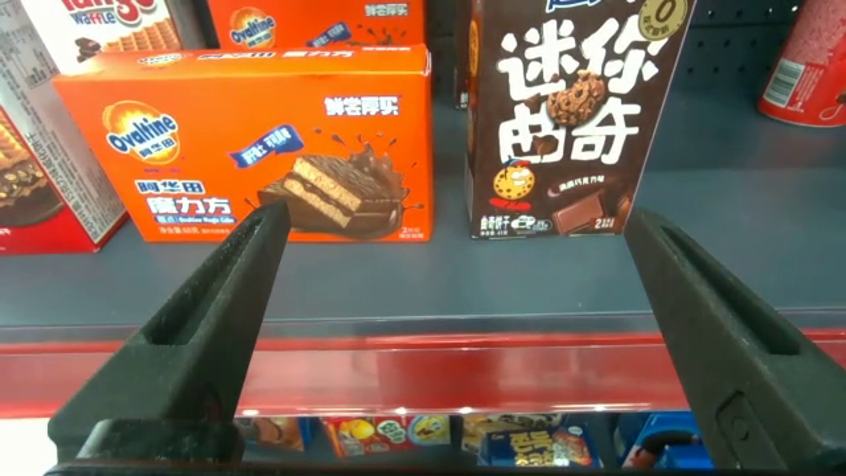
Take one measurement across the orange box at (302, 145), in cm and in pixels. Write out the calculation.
Physical span ~ 17.6 cm
Endpoints: (91, 149), (430, 143)
Span in pixels = sqrt((430 - 91)**2 + (149 - 143)**2) = 339 px
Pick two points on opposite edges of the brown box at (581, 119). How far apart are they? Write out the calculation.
Physical span ~ 9.2 cm
Endpoints: (469, 119), (657, 119)
Span in pixels = 657 - 469 = 188 px
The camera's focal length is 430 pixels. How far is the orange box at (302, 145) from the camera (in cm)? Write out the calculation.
Depth = focal length * physical span / span in pixels = 430 * 17.6 / 339 = 22.3 cm
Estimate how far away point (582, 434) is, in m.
0.429
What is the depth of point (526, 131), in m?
0.208
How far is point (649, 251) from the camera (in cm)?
11.4
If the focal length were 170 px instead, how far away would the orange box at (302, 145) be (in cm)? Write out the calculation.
Depth = focal length * physical span / span in pixels = 170 * 17.6 / 339 = 8.8 cm
